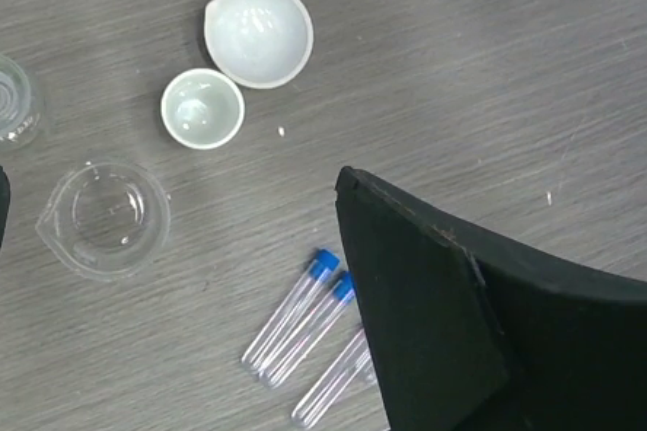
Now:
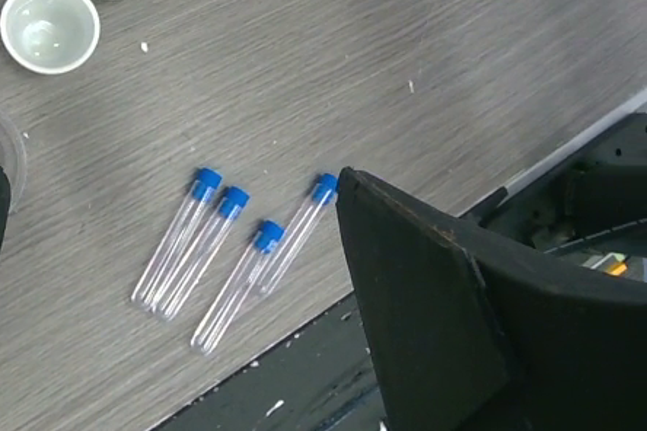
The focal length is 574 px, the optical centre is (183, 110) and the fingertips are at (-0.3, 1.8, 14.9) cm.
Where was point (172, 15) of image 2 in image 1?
[310, 105]
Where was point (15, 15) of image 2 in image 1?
[174, 95]
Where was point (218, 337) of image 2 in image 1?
[319, 415]
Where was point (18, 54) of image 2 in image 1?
[171, 128]
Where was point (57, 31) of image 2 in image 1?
[207, 111]
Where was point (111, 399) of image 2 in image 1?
out of view
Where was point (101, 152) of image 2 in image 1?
[231, 220]
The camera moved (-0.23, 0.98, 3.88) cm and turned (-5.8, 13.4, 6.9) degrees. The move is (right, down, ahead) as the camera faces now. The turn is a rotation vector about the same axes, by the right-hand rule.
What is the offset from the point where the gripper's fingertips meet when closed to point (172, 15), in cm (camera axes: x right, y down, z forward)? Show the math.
Match in image 1: (310, 105)
Lens distortion: small
Without the rotation = (310, 105) rotated by (5.8, -13.4, -6.9) degrees = (169, 40)
Disparity in y = 40 - 15 = 25 px
Pixels from centre = 40 - 110 = -70 px
Depth = (focal length * move down - pixels from centre * move ahead) / disparity = (574 * 0.98 - (-70) * 3.88) / 25 = (562.52 - (-271.6)) / 25 = 834.12 / 25 = 33.4 cm
Right of the camera = (x - centre x) * depth / focal length = (172 - 183) * 33.4 / 574 = -0.6 cm
Down from the camera = (y - centre y) * depth / focal length = (15 - 110) * 33.4 / 574 = -5.5 cm
Offset = (right, down, depth) - fingertips = (-0.6, -5.5, 33.4) - (-0.3, 1.8, 14.9) = (-0.3, -7.3, 18.5) cm
Between the fingers? no
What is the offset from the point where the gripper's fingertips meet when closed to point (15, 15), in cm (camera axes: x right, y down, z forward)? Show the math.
Match in image 1: (174, 95)
Lens distortion: small
Without the rotation = (174, 95) rotated by (5.8, -13.4, -6.9) degrees = (31, 45)
Disparity in y = 45 - 15 = 30 px
Pixels from centre = 45 - 110 = -65 px
Depth = (focal length * move down - pixels from centre * move ahead) / disparity = (574 * 0.98 - (-65) * 3.88) / 30 = (562.52 - (-252.2)) / 30 = 814.72 / 30 = 27.2 cm
Right of the camera = (x - centre x) * depth / focal length = (15 - 183) * 27.2 / 574 = -8.0 cm
Down from the camera = (y - centre y) * depth / focal length = (15 - 110) * 27.2 / 574 = -4.5 cm
Offset = (right, down, depth) - fingertips = (-8.0, -4.5, 27.2) - (-0.3, 1.8, 14.9) = (-7.7, -6.3, 12.3) cm
Between the fingers? no
